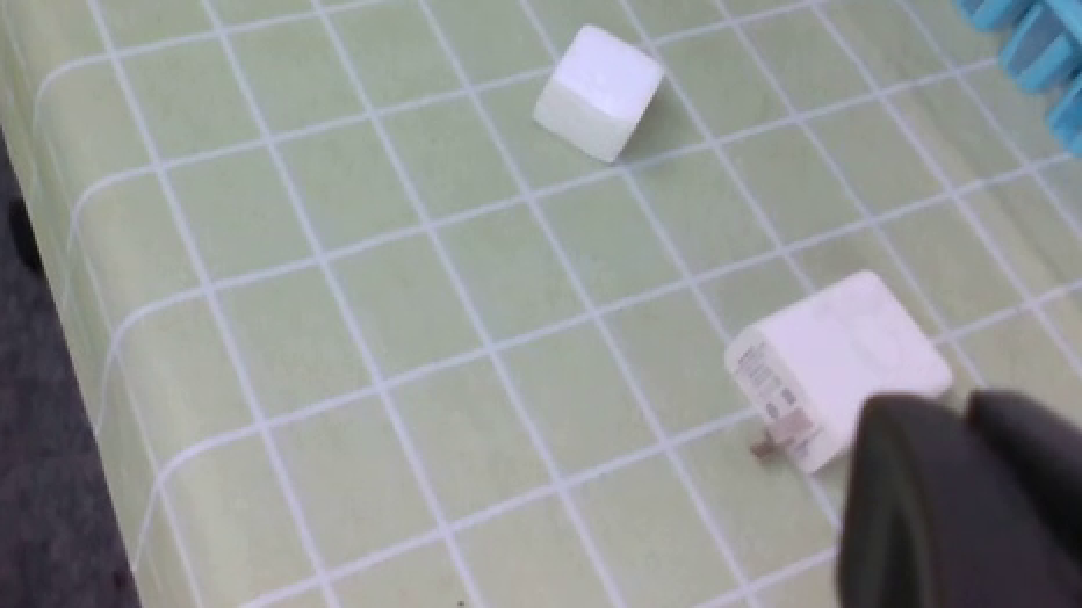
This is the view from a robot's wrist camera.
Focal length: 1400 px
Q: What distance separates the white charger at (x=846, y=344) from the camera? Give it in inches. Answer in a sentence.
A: The camera is 18.0 inches from the white charger at (x=846, y=344).
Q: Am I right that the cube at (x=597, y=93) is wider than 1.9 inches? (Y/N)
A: N
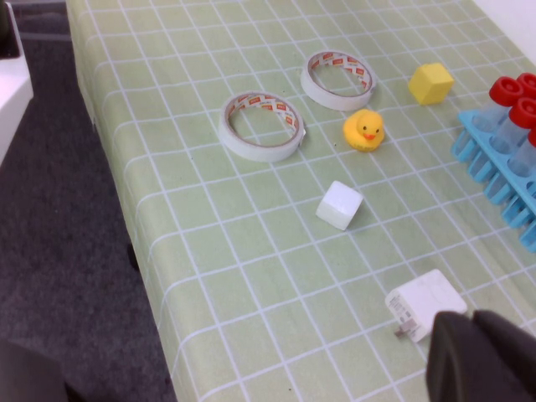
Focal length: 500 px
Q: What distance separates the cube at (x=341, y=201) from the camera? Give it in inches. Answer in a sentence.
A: The camera is 19.6 inches from the cube at (x=341, y=201).
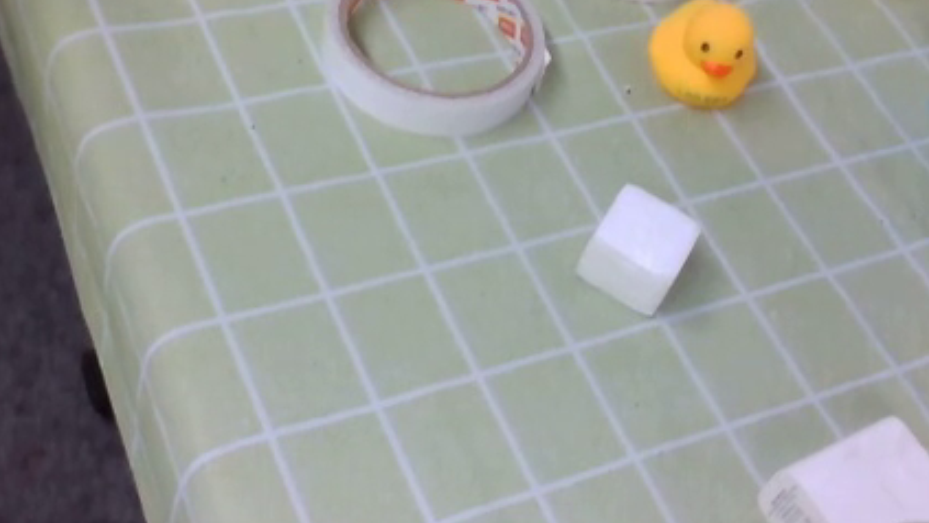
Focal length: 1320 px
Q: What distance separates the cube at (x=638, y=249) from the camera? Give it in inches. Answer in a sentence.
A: The camera is 19.5 inches from the cube at (x=638, y=249).
